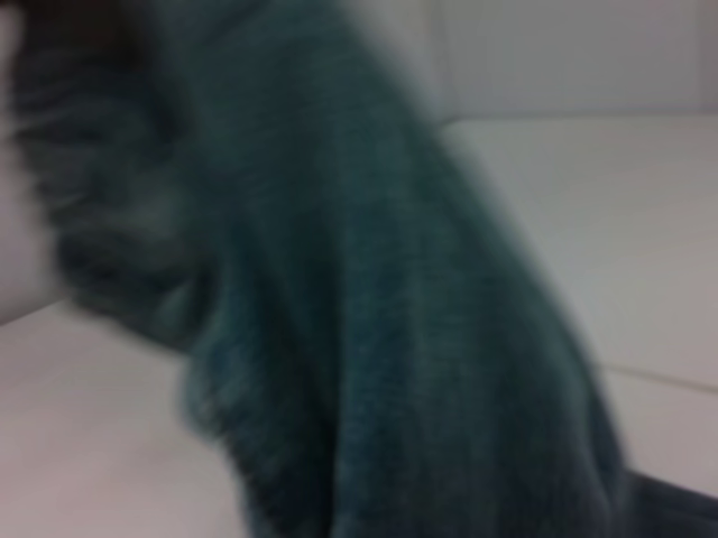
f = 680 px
Given 90cm, is the point at (2, 430) nearer the camera than that? Answer: Yes
How far is the point at (628, 432) from where the picture was taken in centimeters? No need to be exact. Answer: 33cm from the camera.
Distance from camera to the point at (526, 58): does it exceed 200cm? Answer: No
Determine whether the point at (507, 76) is located at a distance greater than 200cm from the camera. Answer: No
Which is the closer of the two, the point at (18, 353) or the point at (679, 21)? Answer: It's the point at (18, 353).
Next, the distance between the point at (628, 432) and the point at (557, 30). (in centimeters) No need to be exact. Answer: My estimate is 65cm.
Give me the range from the camera to the point at (557, 30). (in centimeters) No need to be exact. Answer: About 85cm from the camera.
